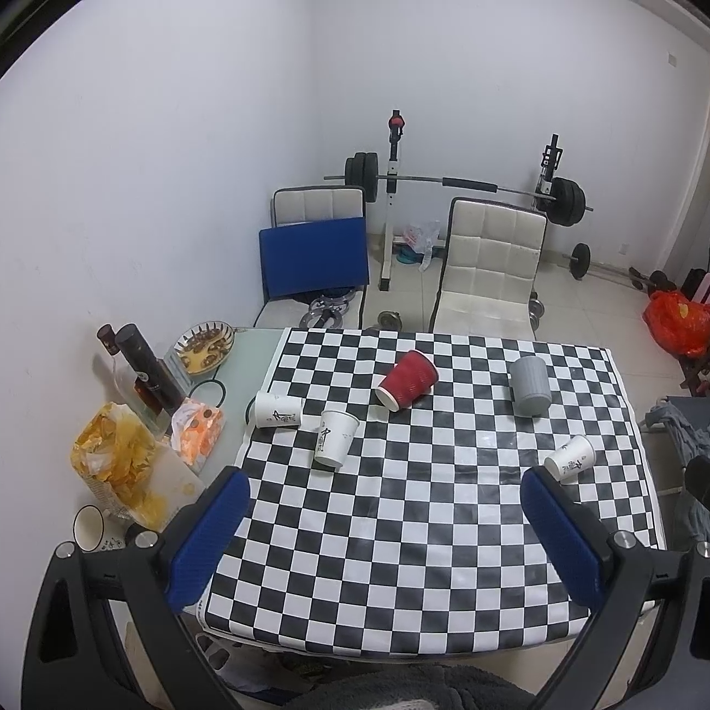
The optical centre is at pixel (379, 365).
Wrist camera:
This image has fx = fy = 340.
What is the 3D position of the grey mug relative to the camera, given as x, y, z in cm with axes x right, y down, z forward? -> (30.8, 3.1, 65.1)
